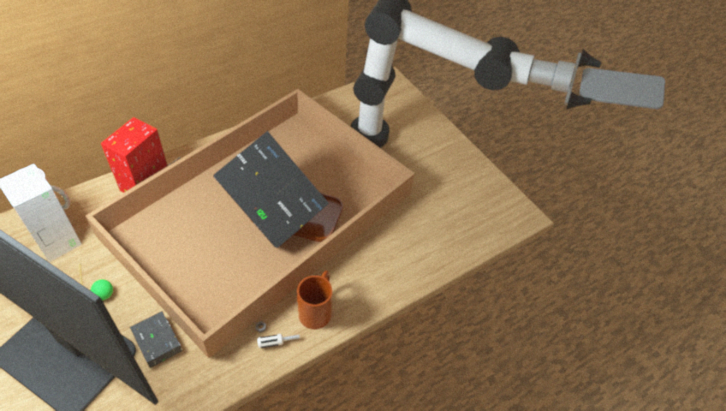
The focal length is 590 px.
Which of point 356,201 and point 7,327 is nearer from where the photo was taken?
point 7,327

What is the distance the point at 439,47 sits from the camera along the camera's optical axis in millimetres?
1238

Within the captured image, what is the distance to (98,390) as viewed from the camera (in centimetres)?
108.6

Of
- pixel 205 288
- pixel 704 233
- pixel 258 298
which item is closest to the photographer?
pixel 258 298

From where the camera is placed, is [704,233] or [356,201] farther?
[704,233]

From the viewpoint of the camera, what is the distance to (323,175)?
1.455m

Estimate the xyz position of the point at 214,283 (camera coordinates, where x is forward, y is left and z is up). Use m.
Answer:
(1.247, 0.312, -0.164)

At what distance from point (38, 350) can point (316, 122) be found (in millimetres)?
814

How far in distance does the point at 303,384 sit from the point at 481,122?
54.81 inches

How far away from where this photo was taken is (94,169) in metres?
1.744

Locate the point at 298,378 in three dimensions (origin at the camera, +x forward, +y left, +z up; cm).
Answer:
(183.7, 20.0, -53.3)

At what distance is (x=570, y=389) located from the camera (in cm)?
187.1

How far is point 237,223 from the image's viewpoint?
53.05 inches

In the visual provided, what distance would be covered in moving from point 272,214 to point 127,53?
654 mm

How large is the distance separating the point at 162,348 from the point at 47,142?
0.791 metres

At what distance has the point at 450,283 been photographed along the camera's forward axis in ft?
4.275

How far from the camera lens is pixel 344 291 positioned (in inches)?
49.57

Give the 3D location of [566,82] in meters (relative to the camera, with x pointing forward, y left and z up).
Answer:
(1.189, -0.407, 0.246)

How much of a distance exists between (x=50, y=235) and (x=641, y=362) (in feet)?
5.812

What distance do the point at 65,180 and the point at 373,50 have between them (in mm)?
1004

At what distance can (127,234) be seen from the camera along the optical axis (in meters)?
1.311

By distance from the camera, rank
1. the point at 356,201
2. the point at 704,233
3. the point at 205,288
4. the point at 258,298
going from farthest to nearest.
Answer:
the point at 704,233 → the point at 356,201 → the point at 205,288 → the point at 258,298
